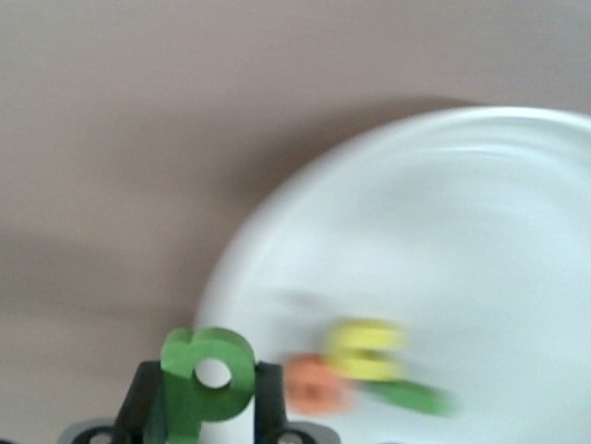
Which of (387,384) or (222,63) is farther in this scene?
(387,384)

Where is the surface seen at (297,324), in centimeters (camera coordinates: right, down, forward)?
(0.1, 4.0, 23.4)

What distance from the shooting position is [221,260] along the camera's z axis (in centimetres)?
22.5

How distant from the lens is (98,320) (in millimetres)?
228

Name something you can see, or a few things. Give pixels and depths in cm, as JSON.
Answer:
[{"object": "beige plate", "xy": [516, 321], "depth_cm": 24.5}]

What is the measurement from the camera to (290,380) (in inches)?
9.36

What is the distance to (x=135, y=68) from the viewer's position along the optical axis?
197mm

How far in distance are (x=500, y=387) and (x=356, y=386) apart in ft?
0.203

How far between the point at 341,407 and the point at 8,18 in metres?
0.196

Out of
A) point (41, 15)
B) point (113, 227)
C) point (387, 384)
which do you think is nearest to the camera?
point (41, 15)

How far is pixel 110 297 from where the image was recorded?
0.738 ft

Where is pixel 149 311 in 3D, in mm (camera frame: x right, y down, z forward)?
(-58, 35, 229)

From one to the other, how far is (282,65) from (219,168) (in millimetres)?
44

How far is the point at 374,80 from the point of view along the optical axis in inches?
8.22

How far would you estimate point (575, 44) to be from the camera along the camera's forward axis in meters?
0.214

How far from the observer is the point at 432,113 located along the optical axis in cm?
21.5

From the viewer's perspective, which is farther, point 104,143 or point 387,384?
point 387,384

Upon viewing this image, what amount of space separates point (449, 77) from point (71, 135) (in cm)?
13.8
